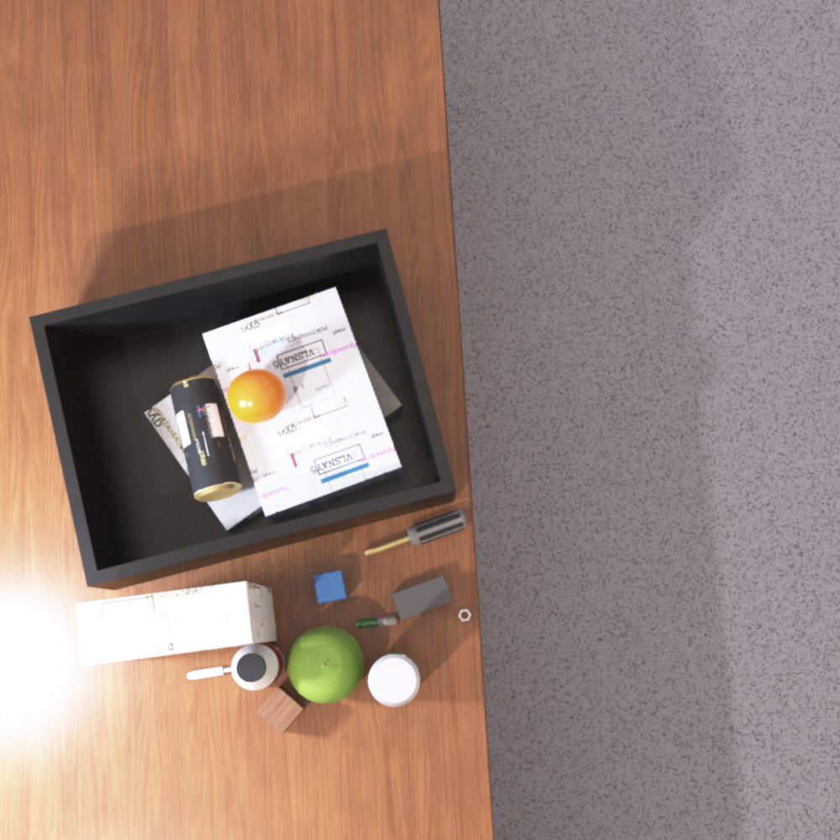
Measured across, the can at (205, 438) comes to 5 cm.
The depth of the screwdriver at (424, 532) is 140 cm.
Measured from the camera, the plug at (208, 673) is 138 cm away.
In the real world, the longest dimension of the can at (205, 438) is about 14 cm.
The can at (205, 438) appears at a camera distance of 134 cm.
